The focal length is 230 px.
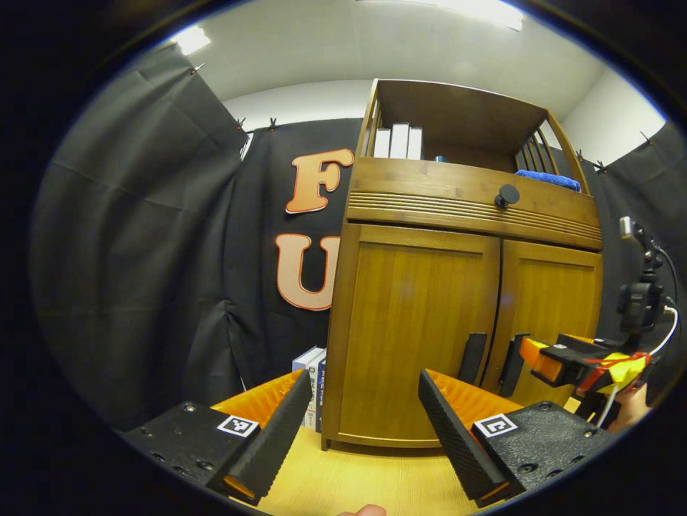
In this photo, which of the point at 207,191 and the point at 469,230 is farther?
the point at 207,191

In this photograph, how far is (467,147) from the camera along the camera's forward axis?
26.57 inches

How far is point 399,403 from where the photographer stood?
0.315 m

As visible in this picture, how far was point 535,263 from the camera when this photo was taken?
0.290 metres

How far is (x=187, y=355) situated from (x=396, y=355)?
0.785m

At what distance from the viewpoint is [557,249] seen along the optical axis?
11.04 inches

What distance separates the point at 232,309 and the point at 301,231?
486 millimetres

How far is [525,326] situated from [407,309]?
0.222m

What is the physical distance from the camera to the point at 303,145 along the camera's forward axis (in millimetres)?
904

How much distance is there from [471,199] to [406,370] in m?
0.347

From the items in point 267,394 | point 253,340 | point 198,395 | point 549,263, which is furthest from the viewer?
point 253,340

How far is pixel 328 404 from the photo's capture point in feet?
1.124

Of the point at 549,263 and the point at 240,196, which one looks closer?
the point at 549,263

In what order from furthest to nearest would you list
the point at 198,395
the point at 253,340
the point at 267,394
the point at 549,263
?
the point at 253,340 > the point at 198,395 > the point at 549,263 > the point at 267,394

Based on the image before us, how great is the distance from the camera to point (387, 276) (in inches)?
13.59

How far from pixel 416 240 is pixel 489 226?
0.133 meters

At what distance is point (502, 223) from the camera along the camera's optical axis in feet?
1.044

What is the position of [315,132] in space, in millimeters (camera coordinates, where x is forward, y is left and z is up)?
(897, 144, 644)

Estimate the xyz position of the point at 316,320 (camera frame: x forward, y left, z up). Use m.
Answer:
(0.837, 0.106, -0.269)

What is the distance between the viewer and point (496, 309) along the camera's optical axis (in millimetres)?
306

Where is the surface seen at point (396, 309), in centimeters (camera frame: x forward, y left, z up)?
(33.6, -8.1, -9.1)

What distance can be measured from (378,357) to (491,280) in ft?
0.761

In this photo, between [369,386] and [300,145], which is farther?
[300,145]
